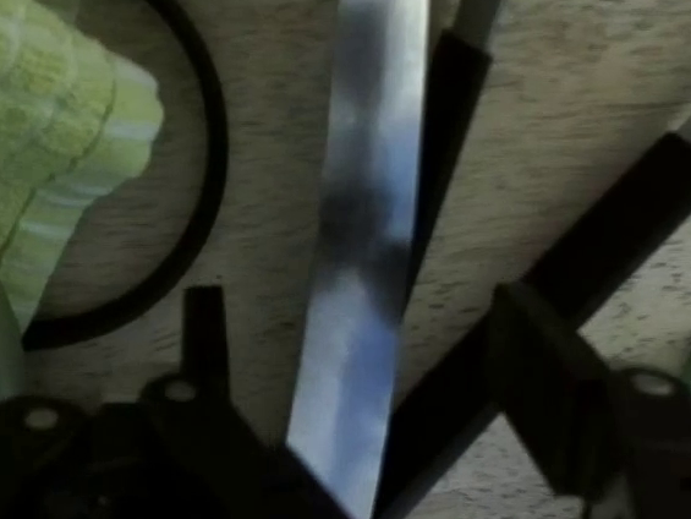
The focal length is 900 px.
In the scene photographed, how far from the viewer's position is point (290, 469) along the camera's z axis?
10.0 cm

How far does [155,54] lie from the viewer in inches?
6.51

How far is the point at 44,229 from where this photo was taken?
165mm

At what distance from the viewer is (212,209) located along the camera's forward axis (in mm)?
181

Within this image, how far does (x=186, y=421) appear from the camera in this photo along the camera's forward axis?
11.6cm

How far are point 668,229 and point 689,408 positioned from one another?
0.251 feet

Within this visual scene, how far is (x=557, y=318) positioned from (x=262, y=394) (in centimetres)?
7.8

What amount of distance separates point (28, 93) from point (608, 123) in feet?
0.393

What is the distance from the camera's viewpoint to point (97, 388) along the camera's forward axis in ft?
0.647

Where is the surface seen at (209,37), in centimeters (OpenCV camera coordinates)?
(-2.6, -4.2, 16.7)

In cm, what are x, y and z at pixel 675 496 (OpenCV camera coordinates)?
(3.4, 2.5, 10.1)

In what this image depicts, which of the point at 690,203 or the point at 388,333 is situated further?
the point at 690,203

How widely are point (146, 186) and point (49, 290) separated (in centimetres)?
3.2

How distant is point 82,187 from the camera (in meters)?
0.154

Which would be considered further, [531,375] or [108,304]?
[108,304]

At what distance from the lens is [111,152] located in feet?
0.472

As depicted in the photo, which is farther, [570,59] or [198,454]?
[570,59]
